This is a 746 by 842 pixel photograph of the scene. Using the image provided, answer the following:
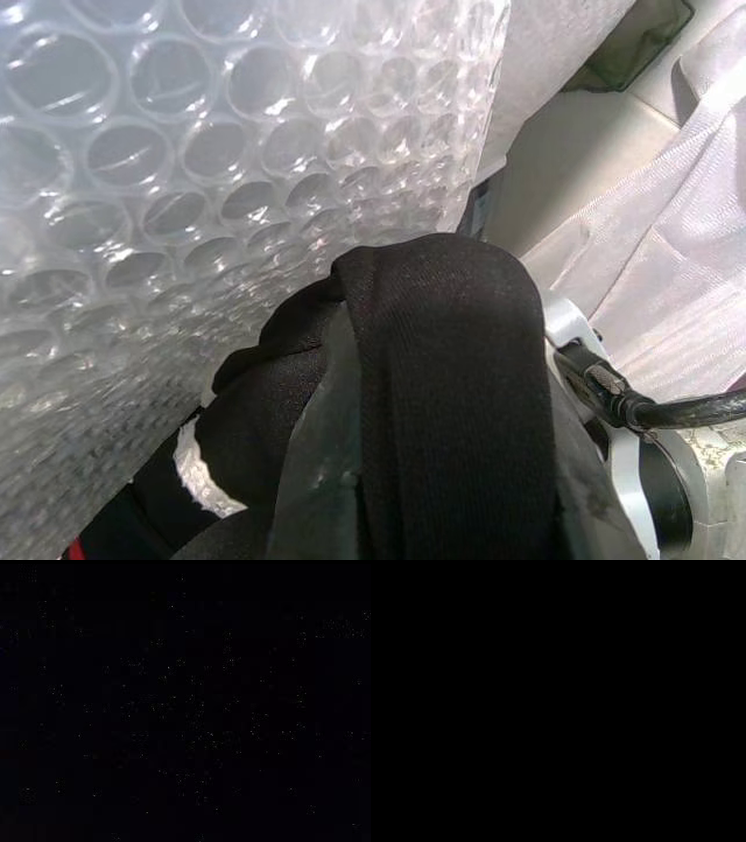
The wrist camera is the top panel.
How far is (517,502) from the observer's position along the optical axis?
5.6 centimetres

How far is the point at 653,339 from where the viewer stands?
0.427m

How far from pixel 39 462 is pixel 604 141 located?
0.509 metres

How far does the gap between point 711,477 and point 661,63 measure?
409 millimetres

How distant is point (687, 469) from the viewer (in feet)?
0.505

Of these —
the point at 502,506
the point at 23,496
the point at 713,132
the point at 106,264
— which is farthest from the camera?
the point at 713,132

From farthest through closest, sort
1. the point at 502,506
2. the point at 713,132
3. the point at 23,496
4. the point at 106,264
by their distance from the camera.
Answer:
the point at 713,132, the point at 23,496, the point at 106,264, the point at 502,506

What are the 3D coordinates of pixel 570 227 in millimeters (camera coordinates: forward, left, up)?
(467, -186, 48)

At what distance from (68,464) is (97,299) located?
0.099 m

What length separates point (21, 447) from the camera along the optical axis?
0.111 metres

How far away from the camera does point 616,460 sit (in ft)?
0.466

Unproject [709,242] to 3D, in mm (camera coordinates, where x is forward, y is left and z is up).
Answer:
(390, -268, 29)

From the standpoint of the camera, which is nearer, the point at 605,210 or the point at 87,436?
the point at 87,436

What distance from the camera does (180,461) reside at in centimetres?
14.4

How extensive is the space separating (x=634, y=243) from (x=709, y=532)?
0.320m

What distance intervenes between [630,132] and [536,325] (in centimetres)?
47.8

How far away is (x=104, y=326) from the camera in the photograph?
0.284 feet

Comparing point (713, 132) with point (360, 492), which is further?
point (713, 132)

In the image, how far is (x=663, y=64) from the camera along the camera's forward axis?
0.432m

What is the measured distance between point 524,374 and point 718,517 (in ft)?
0.461

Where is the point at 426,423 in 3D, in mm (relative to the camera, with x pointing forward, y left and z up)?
(56, -6, -17)

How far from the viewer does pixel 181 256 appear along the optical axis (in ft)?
0.270

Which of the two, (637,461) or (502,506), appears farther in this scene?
(637,461)
